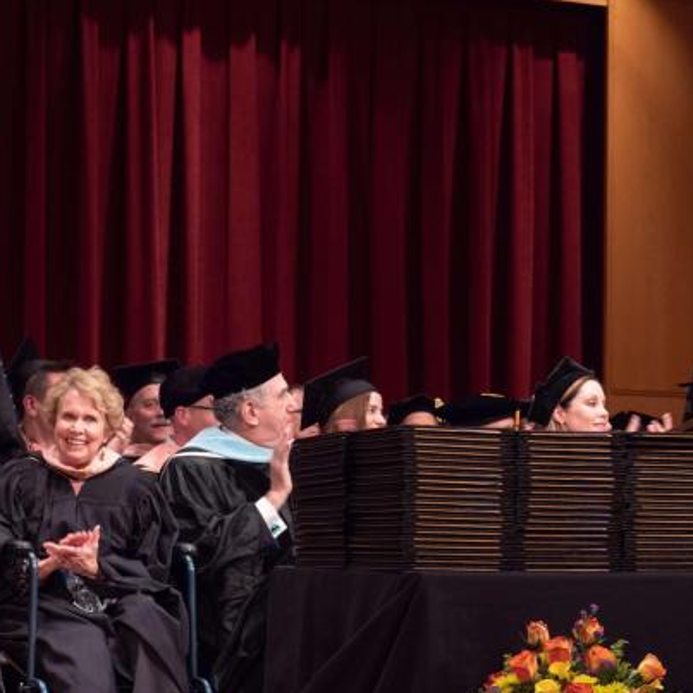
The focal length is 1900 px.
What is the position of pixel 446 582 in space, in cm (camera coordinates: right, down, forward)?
(21, 49, 397)

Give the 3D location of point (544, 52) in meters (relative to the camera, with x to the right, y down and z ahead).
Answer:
(1.06, -1.57, 10.16)

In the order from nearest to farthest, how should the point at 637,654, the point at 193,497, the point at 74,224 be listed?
1. the point at 637,654
2. the point at 193,497
3. the point at 74,224

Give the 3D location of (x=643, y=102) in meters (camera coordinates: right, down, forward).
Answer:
(1.58, -1.29, 10.09)

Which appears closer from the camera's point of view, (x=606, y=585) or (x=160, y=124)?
(x=606, y=585)

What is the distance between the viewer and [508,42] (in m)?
10.1

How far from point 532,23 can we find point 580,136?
0.65m

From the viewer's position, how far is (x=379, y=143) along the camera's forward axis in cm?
976

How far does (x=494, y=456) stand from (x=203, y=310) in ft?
17.1

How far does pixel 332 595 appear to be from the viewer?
14.3 feet

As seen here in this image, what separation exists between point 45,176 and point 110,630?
3993 mm

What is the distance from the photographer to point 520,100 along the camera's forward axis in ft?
32.9

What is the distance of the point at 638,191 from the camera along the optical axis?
33.0 feet

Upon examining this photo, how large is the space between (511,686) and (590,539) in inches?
21.1

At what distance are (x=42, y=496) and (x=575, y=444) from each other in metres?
1.96

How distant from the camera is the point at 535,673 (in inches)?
149

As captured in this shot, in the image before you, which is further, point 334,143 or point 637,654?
point 334,143

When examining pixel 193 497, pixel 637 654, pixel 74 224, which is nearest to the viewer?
pixel 637 654

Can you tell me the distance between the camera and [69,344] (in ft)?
29.6

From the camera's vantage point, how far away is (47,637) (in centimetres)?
520

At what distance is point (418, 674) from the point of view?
3.93 meters

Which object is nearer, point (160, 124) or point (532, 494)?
point (532, 494)

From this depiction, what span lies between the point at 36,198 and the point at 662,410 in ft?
11.3
